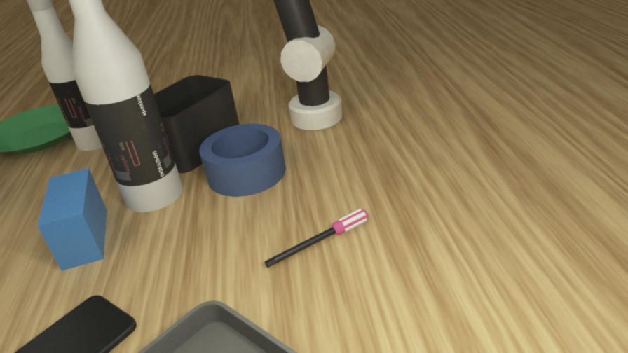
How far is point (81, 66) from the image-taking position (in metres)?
0.537

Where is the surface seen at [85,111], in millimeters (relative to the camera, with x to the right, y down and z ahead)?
(-346, -99, 764)

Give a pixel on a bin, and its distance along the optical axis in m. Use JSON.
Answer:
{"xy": [195, 117], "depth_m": 0.691}

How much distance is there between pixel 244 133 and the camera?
2.280 ft

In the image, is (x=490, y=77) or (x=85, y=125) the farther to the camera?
(x=490, y=77)

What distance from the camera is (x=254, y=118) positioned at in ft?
2.704

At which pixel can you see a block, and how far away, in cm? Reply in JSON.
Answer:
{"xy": [73, 219], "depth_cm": 53.4}

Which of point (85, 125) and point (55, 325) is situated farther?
point (85, 125)

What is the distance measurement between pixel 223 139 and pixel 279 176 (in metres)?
0.097

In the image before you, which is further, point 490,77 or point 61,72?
point 490,77

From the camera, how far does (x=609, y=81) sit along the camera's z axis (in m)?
0.789

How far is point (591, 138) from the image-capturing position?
0.660m

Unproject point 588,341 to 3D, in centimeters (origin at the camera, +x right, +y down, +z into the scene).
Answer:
(22.3, 13.4, 41.1)

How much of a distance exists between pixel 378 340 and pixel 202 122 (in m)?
0.404

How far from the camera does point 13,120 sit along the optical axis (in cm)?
88.5

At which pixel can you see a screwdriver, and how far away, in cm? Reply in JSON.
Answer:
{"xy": [335, 229], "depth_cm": 54.8}

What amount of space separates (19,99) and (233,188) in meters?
0.651

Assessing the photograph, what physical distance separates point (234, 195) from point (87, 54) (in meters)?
0.234

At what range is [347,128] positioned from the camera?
75.9 cm

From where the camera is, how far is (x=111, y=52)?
0.537 metres
